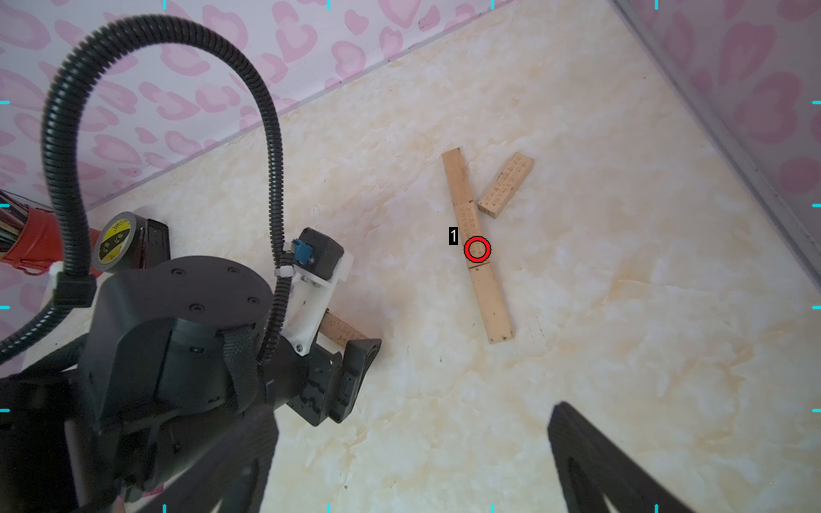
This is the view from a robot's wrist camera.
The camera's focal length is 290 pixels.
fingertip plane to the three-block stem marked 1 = 22.7 centimetres
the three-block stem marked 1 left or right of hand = right
